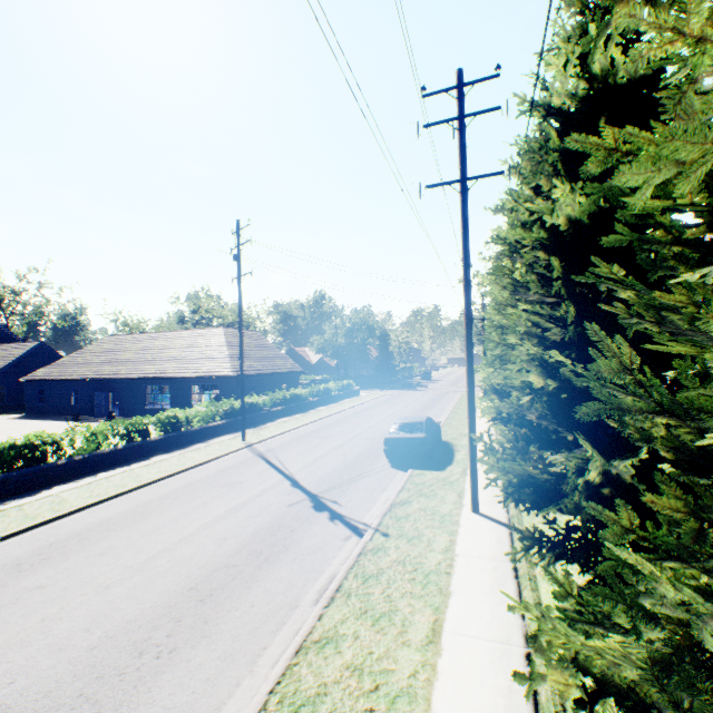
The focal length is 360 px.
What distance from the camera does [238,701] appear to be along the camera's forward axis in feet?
14.8

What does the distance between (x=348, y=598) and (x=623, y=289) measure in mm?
6402

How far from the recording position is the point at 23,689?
4.75m

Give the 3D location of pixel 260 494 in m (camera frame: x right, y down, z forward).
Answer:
(-3.14, 4.48, 11.62)

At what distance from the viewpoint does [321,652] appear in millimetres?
5082

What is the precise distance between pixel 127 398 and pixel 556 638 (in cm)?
3556

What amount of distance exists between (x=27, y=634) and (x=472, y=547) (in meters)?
8.10

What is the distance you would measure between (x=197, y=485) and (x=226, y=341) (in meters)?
20.5

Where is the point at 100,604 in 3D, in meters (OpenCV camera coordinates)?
(-4.60, 4.46, 6.41)

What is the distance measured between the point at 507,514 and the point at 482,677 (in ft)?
17.4

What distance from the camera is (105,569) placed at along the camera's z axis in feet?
24.7

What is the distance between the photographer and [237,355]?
30281 millimetres

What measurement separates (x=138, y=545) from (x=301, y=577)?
4358 millimetres

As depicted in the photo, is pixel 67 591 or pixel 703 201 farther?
pixel 67 591

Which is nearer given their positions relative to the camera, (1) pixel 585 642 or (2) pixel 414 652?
(1) pixel 585 642

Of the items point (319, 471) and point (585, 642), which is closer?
point (585, 642)

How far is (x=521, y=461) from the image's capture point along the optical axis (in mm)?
6098

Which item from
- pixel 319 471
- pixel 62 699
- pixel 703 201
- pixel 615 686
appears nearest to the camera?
pixel 703 201

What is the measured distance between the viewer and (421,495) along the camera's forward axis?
10.8m

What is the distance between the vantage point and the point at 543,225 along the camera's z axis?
20.7 feet

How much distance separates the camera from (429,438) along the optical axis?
14.5m

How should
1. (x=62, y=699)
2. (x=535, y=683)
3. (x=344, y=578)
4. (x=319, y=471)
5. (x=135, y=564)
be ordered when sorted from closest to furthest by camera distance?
(x=535, y=683)
(x=62, y=699)
(x=344, y=578)
(x=135, y=564)
(x=319, y=471)

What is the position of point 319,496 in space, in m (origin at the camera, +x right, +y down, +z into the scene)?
(-1.18, 4.42, 11.28)
